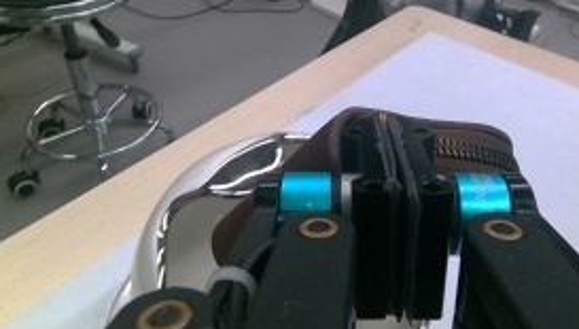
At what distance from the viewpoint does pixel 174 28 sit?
1.865 meters

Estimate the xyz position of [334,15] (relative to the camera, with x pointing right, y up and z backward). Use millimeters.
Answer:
(200, 657, -2010)

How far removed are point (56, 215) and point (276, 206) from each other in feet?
1.033

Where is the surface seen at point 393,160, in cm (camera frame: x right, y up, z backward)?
(2.2, 0.1, -9.6)

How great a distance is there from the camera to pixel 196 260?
207mm

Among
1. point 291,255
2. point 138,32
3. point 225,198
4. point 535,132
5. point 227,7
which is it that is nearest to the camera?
point 291,255

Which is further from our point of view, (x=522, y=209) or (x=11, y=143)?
(x=11, y=143)

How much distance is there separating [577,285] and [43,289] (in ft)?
1.040

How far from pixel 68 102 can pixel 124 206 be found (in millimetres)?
1073

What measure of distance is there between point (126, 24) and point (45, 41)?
0.935 ft

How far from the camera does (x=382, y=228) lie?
0.085m

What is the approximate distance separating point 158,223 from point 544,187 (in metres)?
0.319

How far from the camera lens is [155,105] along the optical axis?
1.349 meters

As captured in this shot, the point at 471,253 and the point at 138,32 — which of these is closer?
the point at 471,253

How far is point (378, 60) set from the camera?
1.796 ft

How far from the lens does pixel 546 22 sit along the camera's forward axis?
2108 millimetres

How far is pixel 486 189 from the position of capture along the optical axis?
86 mm

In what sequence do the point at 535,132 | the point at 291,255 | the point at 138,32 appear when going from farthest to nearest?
the point at 138,32 > the point at 535,132 > the point at 291,255

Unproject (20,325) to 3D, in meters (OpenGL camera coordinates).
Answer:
(-0.145, -0.087, -0.270)

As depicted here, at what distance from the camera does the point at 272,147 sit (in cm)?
21.3

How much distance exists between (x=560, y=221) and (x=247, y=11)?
186.4 centimetres

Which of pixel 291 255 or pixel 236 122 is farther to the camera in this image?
pixel 236 122

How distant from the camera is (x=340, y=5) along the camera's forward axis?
206.8 cm
